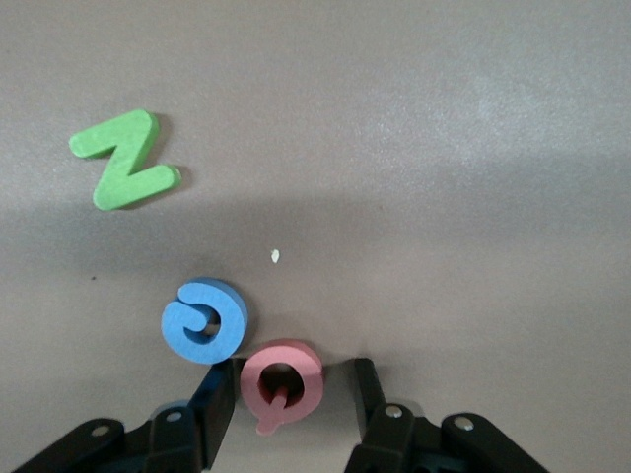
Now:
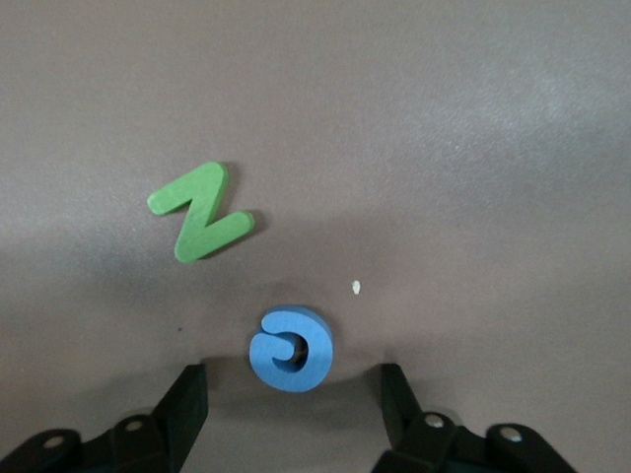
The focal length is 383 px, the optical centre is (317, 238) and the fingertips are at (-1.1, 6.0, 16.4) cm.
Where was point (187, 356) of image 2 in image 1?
[99, 306]
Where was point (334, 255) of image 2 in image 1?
[257, 221]
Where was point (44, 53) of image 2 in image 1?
out of view
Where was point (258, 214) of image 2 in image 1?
[185, 170]
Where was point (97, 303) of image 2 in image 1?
[7, 242]
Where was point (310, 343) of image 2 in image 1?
[224, 319]
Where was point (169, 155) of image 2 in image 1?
[99, 97]
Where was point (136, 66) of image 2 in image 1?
out of view
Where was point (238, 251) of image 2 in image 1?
[161, 206]
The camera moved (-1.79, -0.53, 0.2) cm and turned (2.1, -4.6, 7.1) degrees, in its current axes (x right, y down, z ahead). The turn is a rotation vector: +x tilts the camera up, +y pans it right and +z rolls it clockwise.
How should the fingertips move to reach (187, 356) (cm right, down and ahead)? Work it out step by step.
Same point in image 1: (99, 306)
Lens distortion: small
With the camera's turn undone = (99, 306) rotated by (-2.1, 4.6, -7.1) degrees = (147, 341)
Shift in x = 147 - 187 = -40 px
Pixels from centre = 147 - 317 = -170 px
Depth = (focal length × move right - pixels from centre × move ahead) / shift = (383 × (-1.79) - (-170) × 0.2) / (-40) = (-685.57 - (-34)) / (-40) = -651.57 / (-40) = 16.3 cm
Right of the camera = (x - centre x) × depth / focal length = (187 - 317) × 16.3 / 383 = -5.5 cm
Down from the camera = (y - centre y) × depth / focal length = (356 - 238) × 16.3 / 383 = 5.0 cm
Offset = (right, down, depth) - fingertips = (-5.5, 5.0, 16.3) - (-1.1, 6.0, 16.4) = (-4.4, -1.0, -0.1) cm
If I closed now, would that point be between the fingertips? maybe
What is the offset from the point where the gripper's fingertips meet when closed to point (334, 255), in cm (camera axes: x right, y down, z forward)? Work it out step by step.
Same point in image 1: (257, 221)
Lens distortion: small
With the camera's turn undone = (257, 221) rotated by (-2.1, 4.6, -7.1) degrees = (287, 241)
Shift in x = 287 - 334 = -47 px
Pixels from centre = 287 - 317 = -30 px
Depth = (focal length × move right - pixels from centre × move ahead) / shift = (383 × (-1.79) - (-30) × 0.2) / (-47) = (-685.57 - (-6)) / (-47) = -679.57 / (-47) = 14.5 cm
Right of the camera = (x - centre x) × depth / focal length = (334 - 317) × 14.5 / 383 = 0.6 cm
Down from the camera = (y - centre y) × depth / focal length = (255 - 238) × 14.5 / 383 = 0.6 cm
Offset = (right, down, depth) - fingertips = (0.6, 0.6, 14.5) - (-1.1, 6.0, 16.4) = (1.7, -5.4, -1.9) cm
If I closed now, would that point be between the fingertips? no
